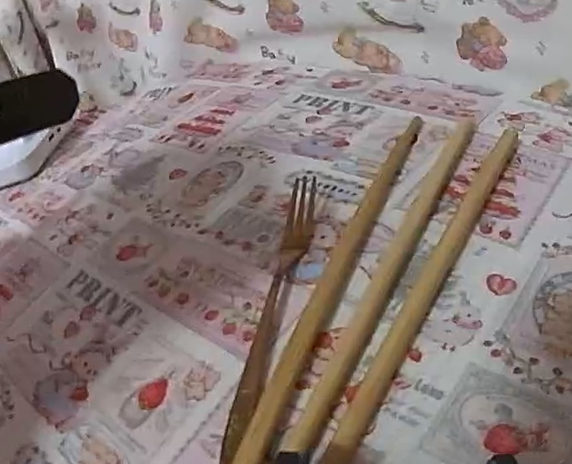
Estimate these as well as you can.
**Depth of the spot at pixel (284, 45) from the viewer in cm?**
roughly 34.3 centimeters

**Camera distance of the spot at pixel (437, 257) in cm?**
roughly 17.4 centimeters

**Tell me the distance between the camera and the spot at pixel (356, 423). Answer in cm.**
roughly 13.5 centimeters

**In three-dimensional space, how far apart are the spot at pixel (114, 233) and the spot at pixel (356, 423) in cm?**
roughly 15.9 centimeters

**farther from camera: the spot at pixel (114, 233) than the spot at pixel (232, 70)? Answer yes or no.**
no

